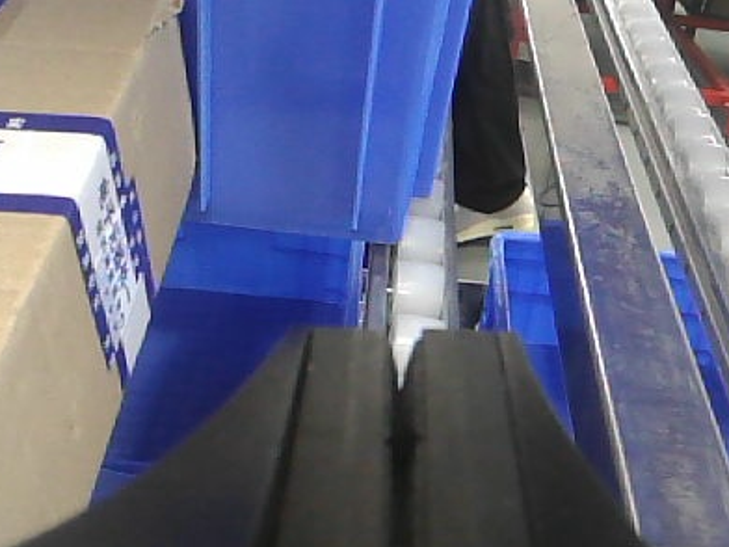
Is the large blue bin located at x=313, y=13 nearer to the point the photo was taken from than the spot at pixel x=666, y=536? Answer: no
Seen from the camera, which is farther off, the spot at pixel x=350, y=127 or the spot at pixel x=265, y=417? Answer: the spot at pixel x=350, y=127
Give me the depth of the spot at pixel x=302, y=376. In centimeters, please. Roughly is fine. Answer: 11cm
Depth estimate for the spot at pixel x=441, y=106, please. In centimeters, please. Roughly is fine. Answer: 39cm
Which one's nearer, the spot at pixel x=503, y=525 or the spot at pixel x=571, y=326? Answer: the spot at pixel x=503, y=525
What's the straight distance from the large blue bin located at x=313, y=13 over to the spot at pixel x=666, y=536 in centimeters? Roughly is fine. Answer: 22cm
